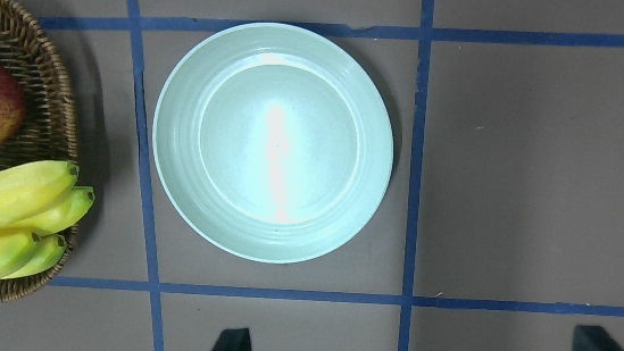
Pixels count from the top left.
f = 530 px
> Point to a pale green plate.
x=273, y=142
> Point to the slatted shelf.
No slatted shelf in view.
